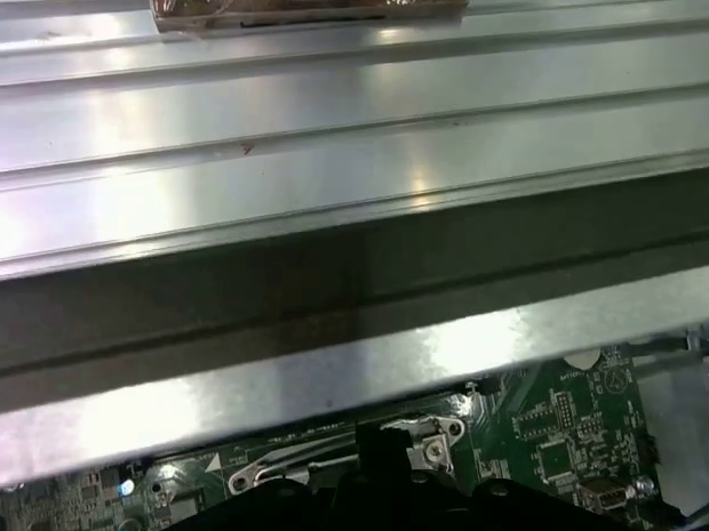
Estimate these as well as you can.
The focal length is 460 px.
In terms of distance from the camera, does the spot at pixel x=88, y=511 exceed the spot at pixel x=502, y=469? Return a boolean.
Answer:
false
Estimate how far from the lens the spot at pixel x=153, y=475 is. Measure in inches. Roughly is fine.
Answer:
7 in
please estimate depth for the spot at pixel x=327, y=431
Measure in inches. Roughly is fine.
Answer:
8 in
From where this photo was taken, how far away is the spot at pixel x=490, y=460, in inches? Roughly is fine.
Answer:
8 in
